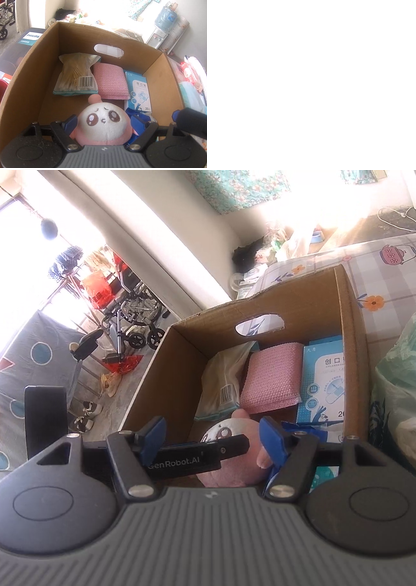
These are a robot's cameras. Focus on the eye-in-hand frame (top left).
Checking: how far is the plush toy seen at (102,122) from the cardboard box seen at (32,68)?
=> 0.14 m
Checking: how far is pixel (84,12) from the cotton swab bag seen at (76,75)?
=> 1.57 m
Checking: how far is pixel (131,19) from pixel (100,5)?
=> 0.54 m
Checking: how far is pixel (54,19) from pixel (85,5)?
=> 0.54 m
